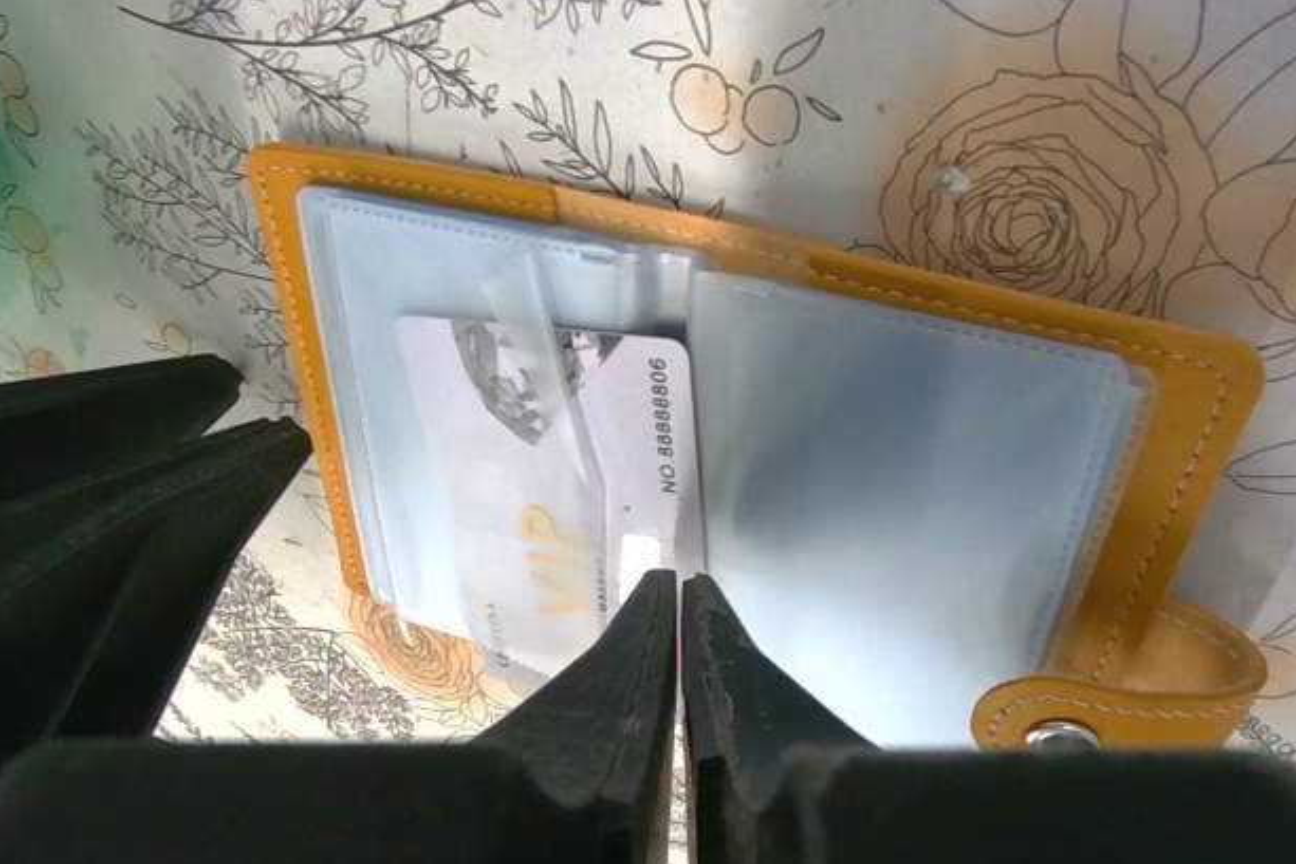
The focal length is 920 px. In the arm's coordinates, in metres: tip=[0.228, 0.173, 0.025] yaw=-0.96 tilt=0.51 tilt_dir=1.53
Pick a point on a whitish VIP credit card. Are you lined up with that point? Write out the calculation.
Whitish VIP credit card: pixel (508, 459)
Spot straight below the gripper: (712, 543)
Offset right in the picture ≈ -0.040 m
Offset up in the picture ≈ 0.009 m
Picture right, in the arm's axes = (cos(yaw), sin(yaw)) = (cos(-0.96), sin(-0.96)) = (0.574, -0.819)
Picture up, in the arm's axes = (-sin(yaw), cos(yaw)) = (0.819, 0.574)
Move = offset right × picture right + offset up × picture up = -0.040 × (0.574, -0.819) + 0.009 × (0.819, 0.574) = (-0.016, 0.038) m
Goal = tip + move = (0.228, 0.173) + (-0.016, 0.038) = (0.212, 0.211) m
Length of the move = √((-0.016)² + 0.038²) = 0.041 m
Lined up (within 0.02 m)? 0.041 ≥ 0.02, so no
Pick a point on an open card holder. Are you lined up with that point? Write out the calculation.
Open card holder: pixel (1191, 385)
Spot straight below the gripper: (712, 543)
Offset right in the picture ≈ 0.065 m
Offset up in the picture ≈ 0.042 m
Picture right, in the arm's axes = (cos(yaw), sin(yaw)) = (cos(-0.96), sin(-0.96)) = (0.574, -0.819)
Picture up, in the arm's axes = (-sin(yaw), cos(yaw)) = (0.819, 0.574)
Move = offset right × picture right + offset up × picture up = 0.065 × (0.574, -0.819) + 0.042 × (0.819, 0.574) = (0.072, -0.029) m
Goal = tip + move = (0.228, 0.173) + (0.072, -0.029) = (0.300, 0.144) m
Length of the move = √(0.072² + (-0.029)²) = 0.078 m
Lined up (within 0.02 m)? 0.078 ≥ 0.02, so no
